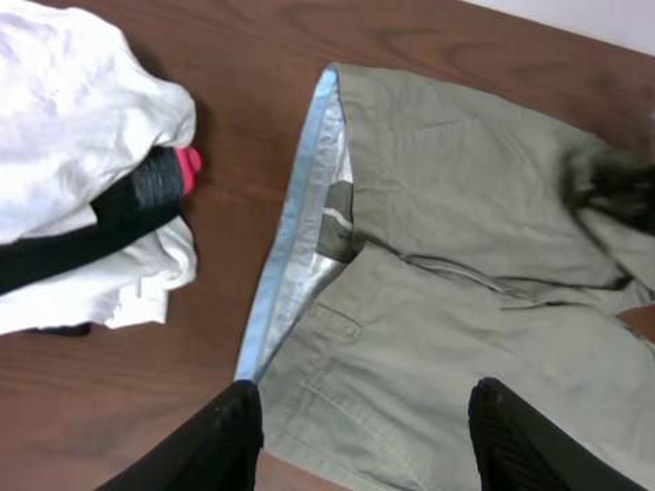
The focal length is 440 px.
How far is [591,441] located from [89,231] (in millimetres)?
496

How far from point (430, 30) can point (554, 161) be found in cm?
23.6

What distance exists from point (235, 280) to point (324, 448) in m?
0.17

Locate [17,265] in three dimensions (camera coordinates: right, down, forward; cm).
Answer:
(-19.9, 1.3, 30.3)

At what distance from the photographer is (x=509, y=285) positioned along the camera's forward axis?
1.540 ft

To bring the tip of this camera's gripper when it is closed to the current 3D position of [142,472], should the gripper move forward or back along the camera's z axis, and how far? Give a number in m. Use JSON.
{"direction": "back", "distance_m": 0.035}

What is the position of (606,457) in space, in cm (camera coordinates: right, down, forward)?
(28.6, 21.8, 42.6)

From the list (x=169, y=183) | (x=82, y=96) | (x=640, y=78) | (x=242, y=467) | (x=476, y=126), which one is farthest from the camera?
(x=640, y=78)

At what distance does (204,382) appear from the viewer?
0.38 meters

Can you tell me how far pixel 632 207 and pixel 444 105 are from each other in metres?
0.23

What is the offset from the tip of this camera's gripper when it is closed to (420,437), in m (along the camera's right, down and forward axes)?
(0.078, 0.142, 0.305)

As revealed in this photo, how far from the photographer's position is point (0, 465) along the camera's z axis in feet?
1.11

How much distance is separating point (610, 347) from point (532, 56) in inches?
15.93

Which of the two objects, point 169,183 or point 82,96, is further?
point 169,183

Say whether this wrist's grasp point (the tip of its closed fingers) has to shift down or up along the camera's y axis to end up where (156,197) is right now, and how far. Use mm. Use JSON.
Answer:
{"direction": "up", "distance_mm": 70}

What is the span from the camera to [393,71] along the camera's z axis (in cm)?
50.9

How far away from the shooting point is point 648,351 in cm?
47.7

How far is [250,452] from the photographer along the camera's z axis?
91mm

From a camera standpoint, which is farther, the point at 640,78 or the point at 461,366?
the point at 640,78

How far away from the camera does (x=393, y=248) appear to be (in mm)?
456

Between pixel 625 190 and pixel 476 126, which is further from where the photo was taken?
pixel 476 126

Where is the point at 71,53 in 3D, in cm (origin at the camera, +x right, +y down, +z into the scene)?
(-17.6, -13.3, 32.1)

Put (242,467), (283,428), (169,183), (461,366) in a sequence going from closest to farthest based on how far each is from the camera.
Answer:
(242,467)
(169,183)
(283,428)
(461,366)

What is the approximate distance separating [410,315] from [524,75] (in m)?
0.39

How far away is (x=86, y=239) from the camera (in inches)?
12.82

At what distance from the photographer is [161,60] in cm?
47.3

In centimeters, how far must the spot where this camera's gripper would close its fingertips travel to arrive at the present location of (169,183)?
29.6
